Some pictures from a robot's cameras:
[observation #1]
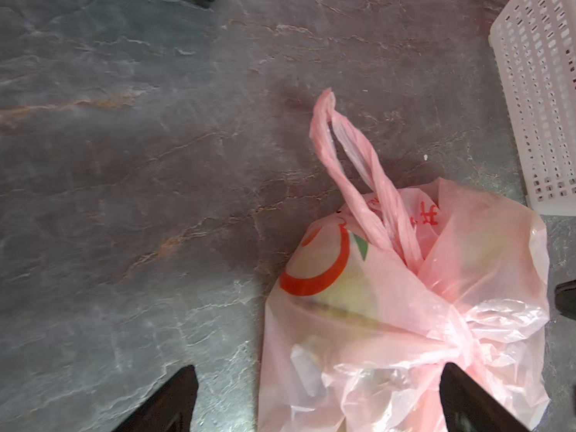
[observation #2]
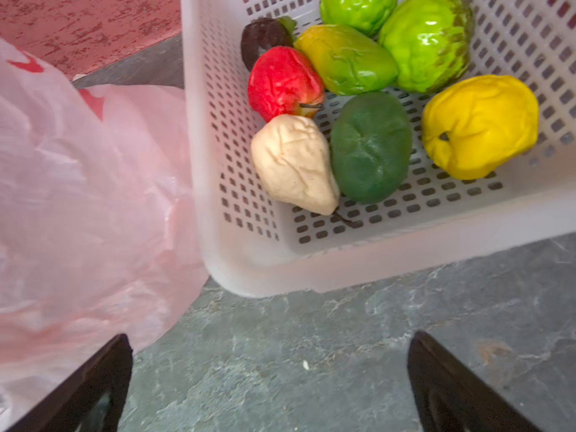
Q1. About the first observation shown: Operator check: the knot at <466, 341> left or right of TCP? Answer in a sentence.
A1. Relative to my fingers, the knot at <466, 341> is on my right.

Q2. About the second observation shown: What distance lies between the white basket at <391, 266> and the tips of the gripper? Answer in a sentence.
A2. The Euclidean distance from the gripper fingertips to the white basket at <391, 266> is 7.9 centimeters.

